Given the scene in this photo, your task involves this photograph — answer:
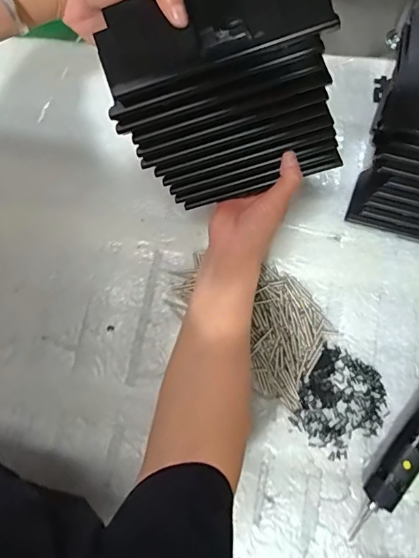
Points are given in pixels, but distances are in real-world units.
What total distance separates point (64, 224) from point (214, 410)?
31.4cm

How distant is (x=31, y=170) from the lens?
0.60 meters

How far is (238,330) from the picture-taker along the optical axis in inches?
16.15

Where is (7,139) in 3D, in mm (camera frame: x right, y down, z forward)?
(-258, -184, 613)

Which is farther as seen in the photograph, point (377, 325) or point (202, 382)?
point (377, 325)

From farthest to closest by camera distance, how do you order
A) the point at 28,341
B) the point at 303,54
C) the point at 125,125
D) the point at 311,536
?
the point at 28,341, the point at 311,536, the point at 125,125, the point at 303,54

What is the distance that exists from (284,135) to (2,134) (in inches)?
15.75

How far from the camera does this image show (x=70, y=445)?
53.1 cm

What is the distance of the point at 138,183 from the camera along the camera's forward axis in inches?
22.85

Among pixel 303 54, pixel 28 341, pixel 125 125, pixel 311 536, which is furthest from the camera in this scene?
pixel 28 341

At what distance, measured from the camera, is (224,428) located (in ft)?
1.24

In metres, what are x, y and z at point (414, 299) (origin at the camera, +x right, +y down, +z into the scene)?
(0.231, 0.020, 0.519)

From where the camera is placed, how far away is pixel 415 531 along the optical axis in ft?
1.57

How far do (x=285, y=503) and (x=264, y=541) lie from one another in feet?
0.13

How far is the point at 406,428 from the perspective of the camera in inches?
18.86

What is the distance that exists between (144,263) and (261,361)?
6.79 inches

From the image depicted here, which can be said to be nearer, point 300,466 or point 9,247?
point 300,466

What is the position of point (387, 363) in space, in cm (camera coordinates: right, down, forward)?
(19.4, 8.7, 50.9)

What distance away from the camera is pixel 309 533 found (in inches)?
19.43

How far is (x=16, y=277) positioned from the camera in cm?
57.0

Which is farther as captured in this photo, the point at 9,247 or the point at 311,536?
the point at 9,247

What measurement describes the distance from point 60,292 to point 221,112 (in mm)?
301

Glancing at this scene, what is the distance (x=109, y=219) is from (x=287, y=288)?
0.23 m
